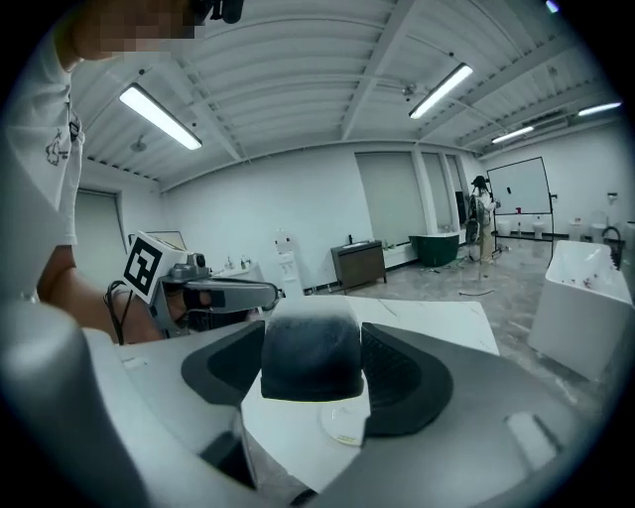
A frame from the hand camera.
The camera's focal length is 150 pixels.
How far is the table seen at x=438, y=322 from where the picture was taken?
Around 1.4 ft.
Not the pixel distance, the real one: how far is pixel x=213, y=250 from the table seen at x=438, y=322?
Around 11.0 ft.
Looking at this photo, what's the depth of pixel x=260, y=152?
Around 7.8 ft.
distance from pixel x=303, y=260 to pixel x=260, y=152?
Around 7.2 ft.
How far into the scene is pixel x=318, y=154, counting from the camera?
Around 8.7 ft.
